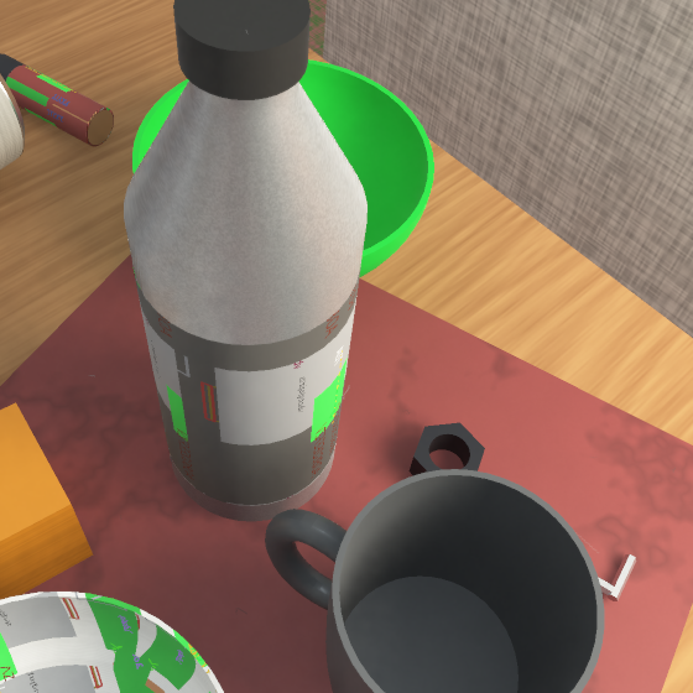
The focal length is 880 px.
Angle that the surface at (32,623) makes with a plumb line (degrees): 15
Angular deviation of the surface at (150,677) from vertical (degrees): 38
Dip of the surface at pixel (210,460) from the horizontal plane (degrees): 90
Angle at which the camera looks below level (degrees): 55
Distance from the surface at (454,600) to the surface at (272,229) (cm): 17.5
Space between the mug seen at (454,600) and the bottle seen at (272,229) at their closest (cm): 2.1
